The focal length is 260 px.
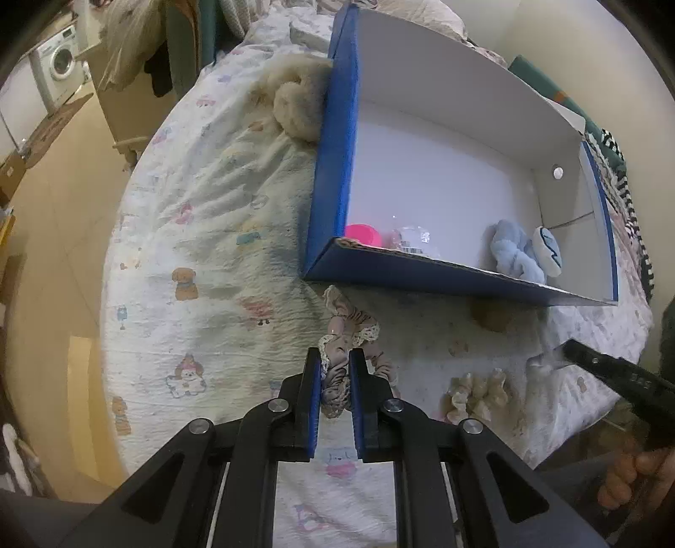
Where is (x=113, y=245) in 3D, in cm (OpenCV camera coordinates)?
(-20.3, -3.9, 17.3)

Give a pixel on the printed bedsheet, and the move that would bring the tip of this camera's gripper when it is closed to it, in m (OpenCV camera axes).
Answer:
(202, 253), offset (-0.104, -0.061, 0.055)

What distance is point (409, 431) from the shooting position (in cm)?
6.6

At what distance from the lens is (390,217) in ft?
0.755

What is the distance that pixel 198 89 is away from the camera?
0.767ft

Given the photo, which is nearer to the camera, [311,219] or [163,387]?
[163,387]

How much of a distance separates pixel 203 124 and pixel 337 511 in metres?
0.380

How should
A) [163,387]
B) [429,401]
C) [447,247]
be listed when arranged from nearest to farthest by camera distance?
[163,387] → [429,401] → [447,247]

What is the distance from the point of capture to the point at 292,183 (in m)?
0.227

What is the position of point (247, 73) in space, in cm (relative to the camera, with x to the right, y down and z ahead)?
(-13.1, -32.2, 27.6)

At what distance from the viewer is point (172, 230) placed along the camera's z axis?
7.34 inches

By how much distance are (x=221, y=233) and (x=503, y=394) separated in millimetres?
296

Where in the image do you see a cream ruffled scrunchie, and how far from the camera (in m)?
[476,394], 0.196 m

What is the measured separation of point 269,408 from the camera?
3.03 inches

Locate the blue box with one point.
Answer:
[333, 169]

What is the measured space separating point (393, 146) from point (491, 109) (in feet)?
0.461

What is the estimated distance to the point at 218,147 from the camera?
0.737ft

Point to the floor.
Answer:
(55,236)

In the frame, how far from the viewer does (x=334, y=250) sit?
0.343 ft

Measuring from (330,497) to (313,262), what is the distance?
0.163 m

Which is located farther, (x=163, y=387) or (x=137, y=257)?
(x=137, y=257)
